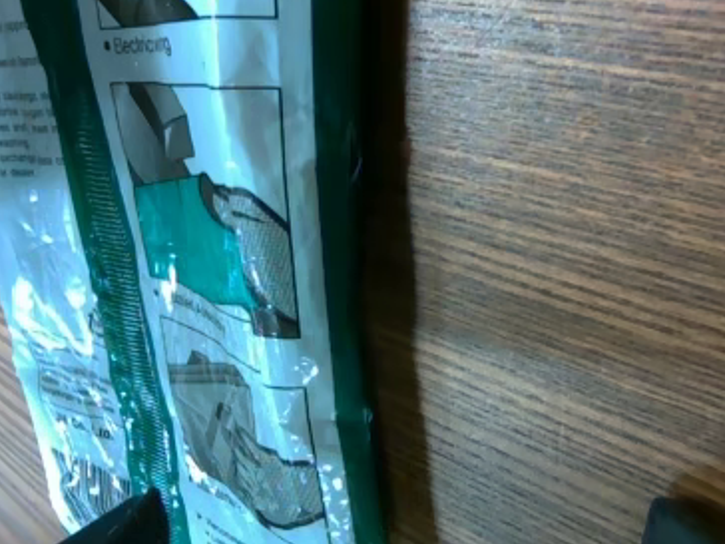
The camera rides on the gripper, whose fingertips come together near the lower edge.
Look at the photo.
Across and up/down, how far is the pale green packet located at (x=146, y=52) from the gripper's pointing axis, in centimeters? left by 4.3, up by 6.3
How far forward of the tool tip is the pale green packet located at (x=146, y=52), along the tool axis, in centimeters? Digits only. 4.1
